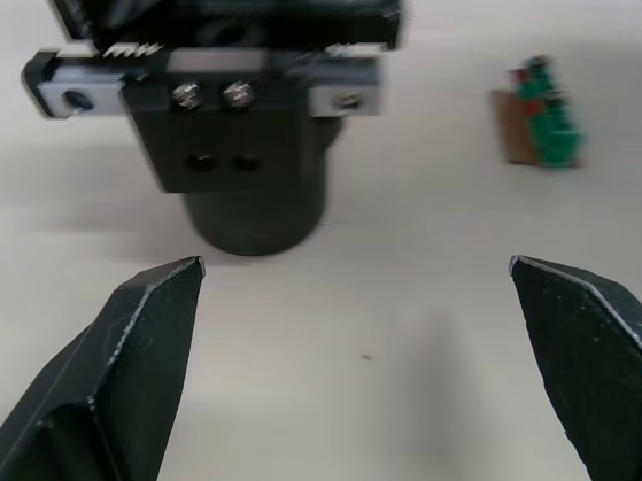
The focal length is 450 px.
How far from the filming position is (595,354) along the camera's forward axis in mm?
71

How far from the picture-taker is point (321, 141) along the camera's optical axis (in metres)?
0.106

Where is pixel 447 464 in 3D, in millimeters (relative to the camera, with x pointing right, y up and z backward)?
(28, -51, -101)

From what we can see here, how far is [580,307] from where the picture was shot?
75 millimetres

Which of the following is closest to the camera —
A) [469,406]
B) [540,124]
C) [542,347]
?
[542,347]

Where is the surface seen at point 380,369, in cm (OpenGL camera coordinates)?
(1.5, -3.3, -11.7)

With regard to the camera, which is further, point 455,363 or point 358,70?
point 455,363

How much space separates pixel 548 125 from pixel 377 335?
0.100 metres

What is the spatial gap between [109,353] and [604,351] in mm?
73

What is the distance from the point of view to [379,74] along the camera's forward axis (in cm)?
9.1

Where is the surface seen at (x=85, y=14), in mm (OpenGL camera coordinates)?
(-50, 48, -95)

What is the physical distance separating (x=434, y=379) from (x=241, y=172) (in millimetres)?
70

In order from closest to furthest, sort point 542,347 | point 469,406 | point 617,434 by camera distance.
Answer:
point 617,434, point 542,347, point 469,406

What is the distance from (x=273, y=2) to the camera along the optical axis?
10.0 cm

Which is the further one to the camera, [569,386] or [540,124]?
[540,124]

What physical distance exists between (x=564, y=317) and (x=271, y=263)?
0.273ft

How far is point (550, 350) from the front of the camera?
83 millimetres

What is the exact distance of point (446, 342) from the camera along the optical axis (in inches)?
4.77

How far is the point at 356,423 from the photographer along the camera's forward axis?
0.353 feet

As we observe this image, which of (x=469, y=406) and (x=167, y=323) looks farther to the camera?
(x=469, y=406)

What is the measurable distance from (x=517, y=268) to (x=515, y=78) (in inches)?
4.45

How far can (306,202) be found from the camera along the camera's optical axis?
0.422ft

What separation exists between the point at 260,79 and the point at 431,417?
0.086m
